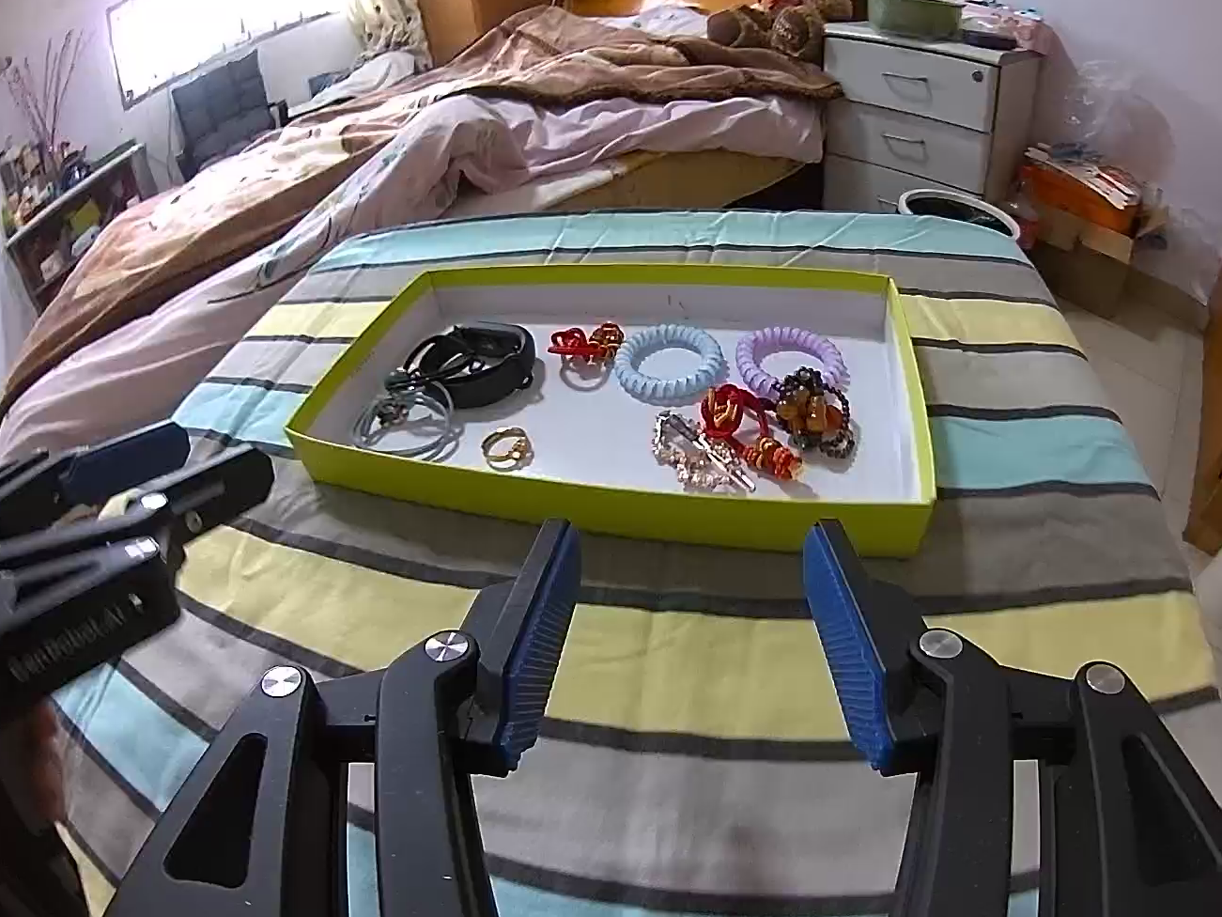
Before the grasp: does the jewelry at (657, 338) fit within a 100 mm grip aperture?
=> yes
camera to the jewelry at (657, 338) distance pls
Reply in plain English.
=> In this image, the depth of the jewelry at (657, 338) is roughly 301 mm.
What's the spatial distance between the jewelry at (657, 338) and the striped cloth at (694, 821)? Reply in plain English.
=> The distance separating the jewelry at (657, 338) and the striped cloth at (694, 821) is roughly 227 mm.
